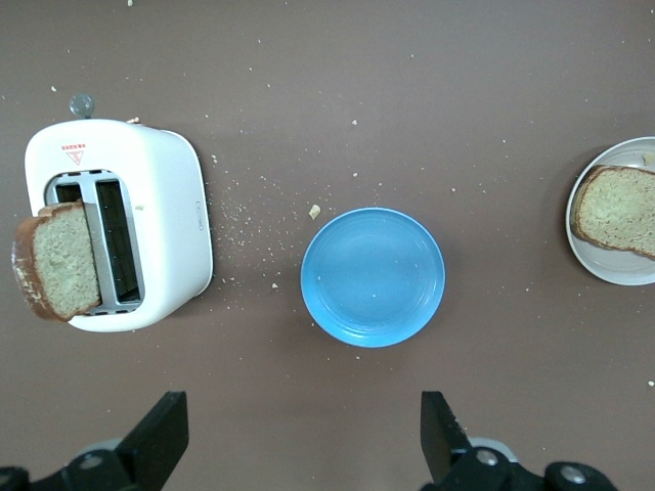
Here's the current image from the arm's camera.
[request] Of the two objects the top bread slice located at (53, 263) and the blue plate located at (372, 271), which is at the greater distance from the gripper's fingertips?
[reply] the blue plate
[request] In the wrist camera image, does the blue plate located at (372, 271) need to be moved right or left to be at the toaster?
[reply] left
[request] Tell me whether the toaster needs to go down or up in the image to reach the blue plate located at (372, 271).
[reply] down
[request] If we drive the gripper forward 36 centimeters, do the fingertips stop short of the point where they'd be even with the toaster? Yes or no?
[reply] no
